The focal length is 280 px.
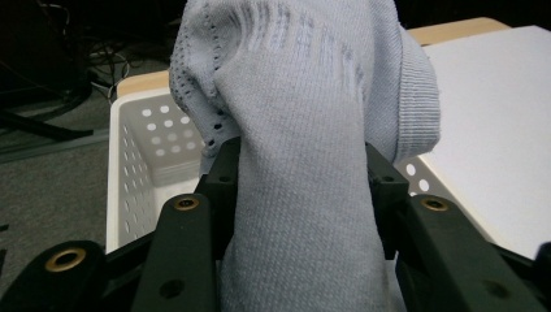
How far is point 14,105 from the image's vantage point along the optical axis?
4.065ft

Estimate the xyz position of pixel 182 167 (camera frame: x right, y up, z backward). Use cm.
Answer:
(-9.4, -1.1, -28.6)

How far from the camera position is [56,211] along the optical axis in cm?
93.1

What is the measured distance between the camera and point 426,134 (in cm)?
11.0

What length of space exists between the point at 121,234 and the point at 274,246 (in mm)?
126

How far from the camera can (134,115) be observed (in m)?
0.237

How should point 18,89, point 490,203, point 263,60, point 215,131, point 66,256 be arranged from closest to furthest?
point 66,256, point 263,60, point 215,131, point 490,203, point 18,89

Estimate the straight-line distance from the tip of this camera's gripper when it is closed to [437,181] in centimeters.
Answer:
12.4

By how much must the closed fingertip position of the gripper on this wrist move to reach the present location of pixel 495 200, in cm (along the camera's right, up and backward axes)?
(21.2, -3.7, -16.8)

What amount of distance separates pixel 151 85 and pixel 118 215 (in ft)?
0.890

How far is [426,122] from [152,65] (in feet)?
5.377

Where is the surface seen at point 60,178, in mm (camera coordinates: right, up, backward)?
(-784, -82, -1019)

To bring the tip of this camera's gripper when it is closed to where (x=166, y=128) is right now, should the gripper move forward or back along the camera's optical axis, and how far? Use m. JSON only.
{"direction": "forward", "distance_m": 0.143}

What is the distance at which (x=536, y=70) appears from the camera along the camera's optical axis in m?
0.458

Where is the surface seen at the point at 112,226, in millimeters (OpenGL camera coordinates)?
(-90, -39, -154)

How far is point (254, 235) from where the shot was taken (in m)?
0.070

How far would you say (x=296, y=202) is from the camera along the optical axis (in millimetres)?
70

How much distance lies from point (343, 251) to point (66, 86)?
5.352 ft

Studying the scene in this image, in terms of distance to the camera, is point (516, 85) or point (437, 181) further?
point (516, 85)

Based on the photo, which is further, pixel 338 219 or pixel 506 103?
pixel 506 103

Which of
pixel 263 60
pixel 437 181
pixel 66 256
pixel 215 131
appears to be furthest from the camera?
pixel 437 181

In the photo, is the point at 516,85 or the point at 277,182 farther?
the point at 516,85

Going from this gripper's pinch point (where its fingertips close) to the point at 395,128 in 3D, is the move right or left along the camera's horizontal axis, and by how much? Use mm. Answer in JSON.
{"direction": "right", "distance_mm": 36}

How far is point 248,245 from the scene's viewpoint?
7.0cm

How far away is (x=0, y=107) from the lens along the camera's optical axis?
1220mm

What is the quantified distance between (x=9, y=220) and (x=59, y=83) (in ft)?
2.226
